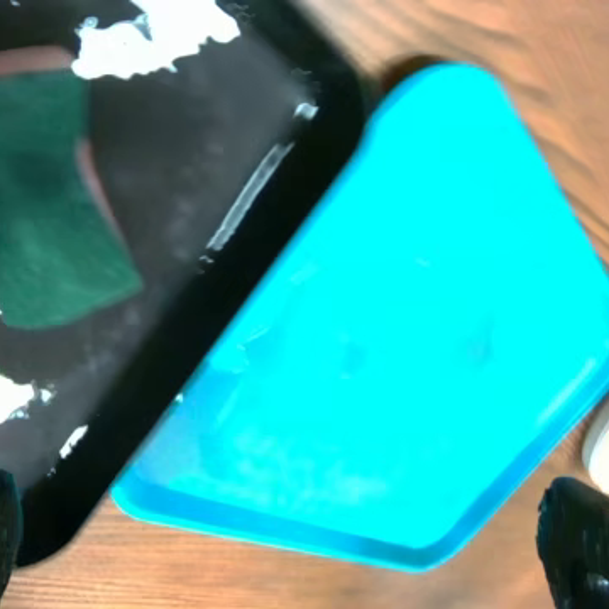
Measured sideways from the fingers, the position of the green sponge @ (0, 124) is 0.086 m left.
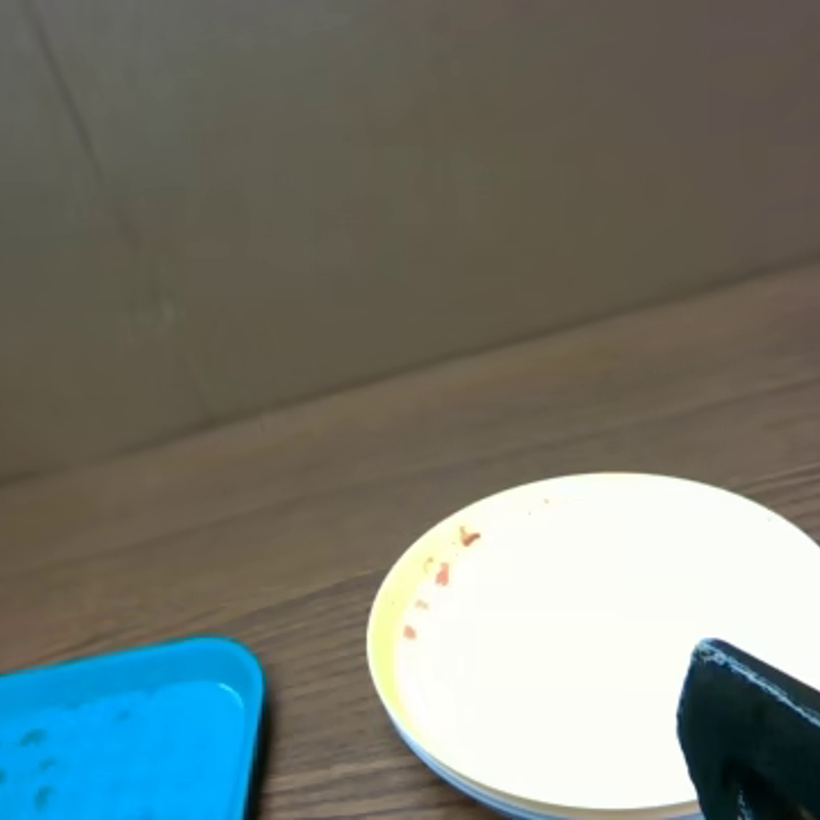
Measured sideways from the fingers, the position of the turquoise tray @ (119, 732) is 0.100 m left.
